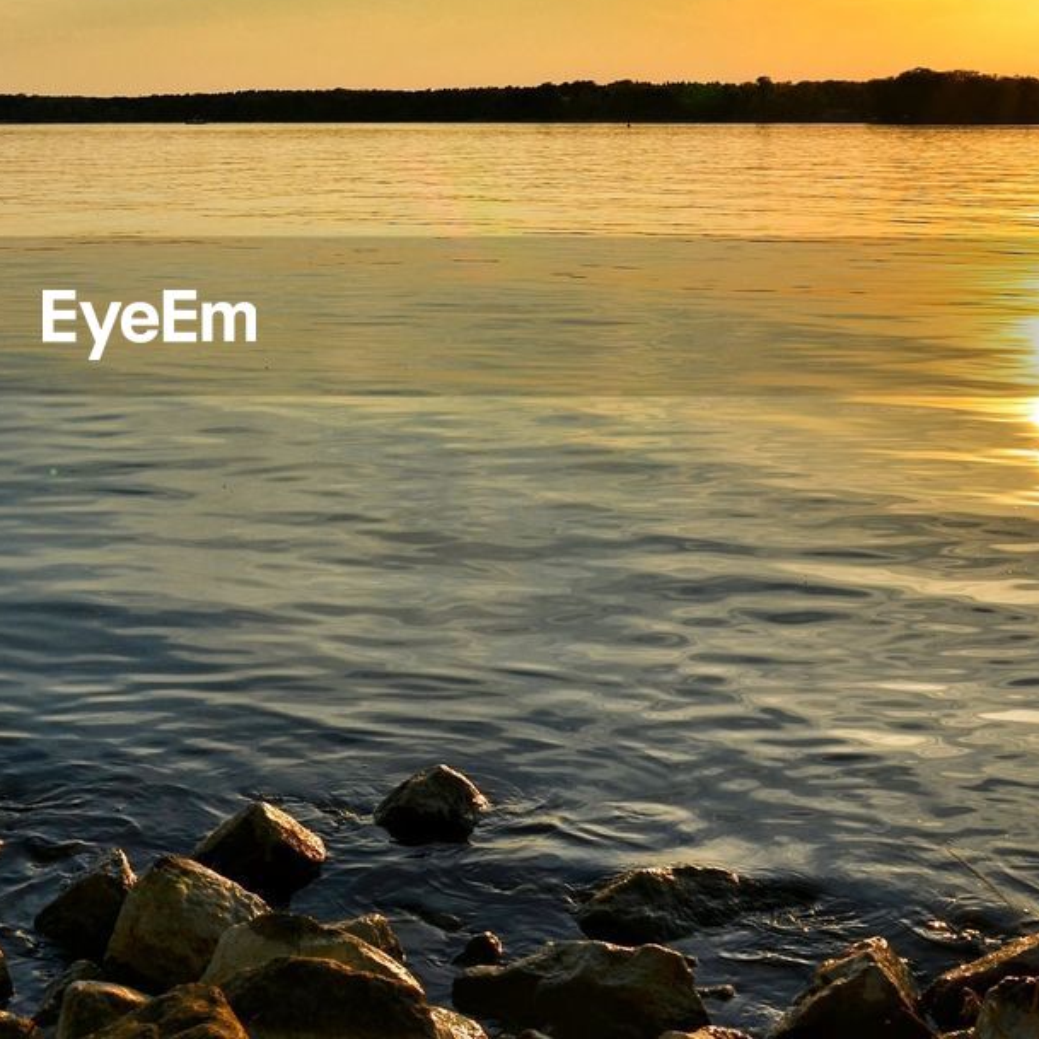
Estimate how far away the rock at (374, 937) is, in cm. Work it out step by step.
Edges: (334, 923), (404, 960)
Real span ~ 36.7 cm
Span in pixels = sqrt((404 - 334)**2 + (960 - 923)**2) = 79 px
Focal length ~ 1820 px
Depth = focal length * real span / span in pixels = 1820 * 36.7 / 79 = 845.5 cm
